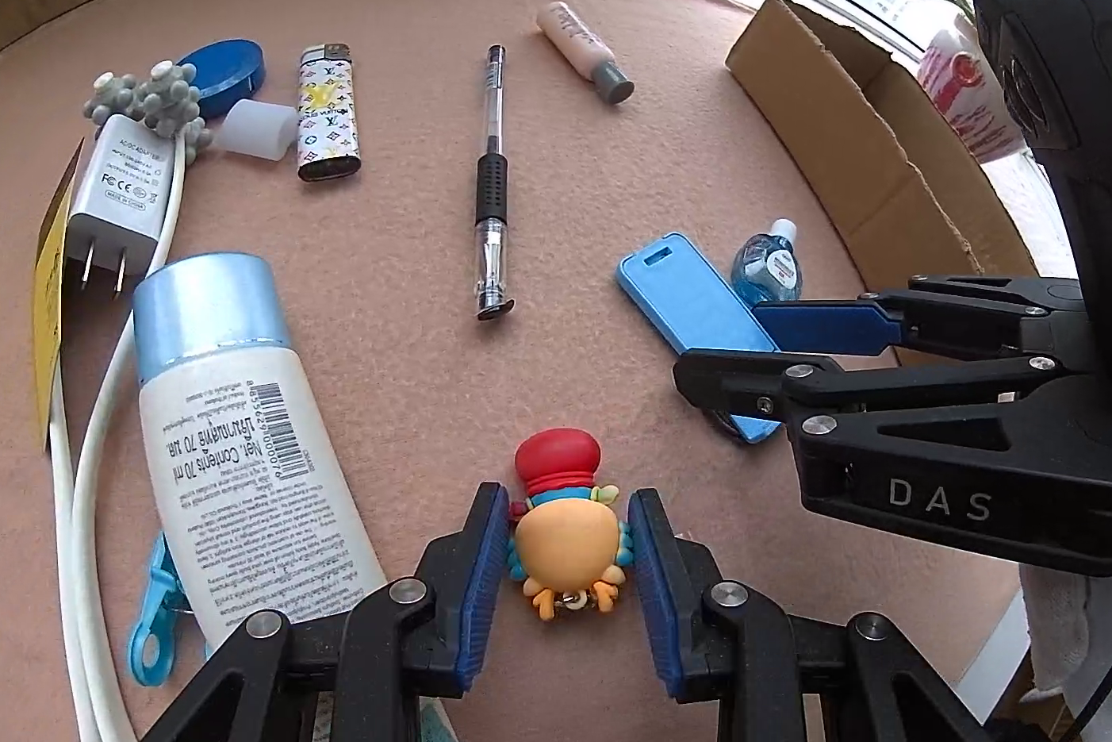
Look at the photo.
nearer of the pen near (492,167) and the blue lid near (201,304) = The blue lid
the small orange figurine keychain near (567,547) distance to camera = 11 cm
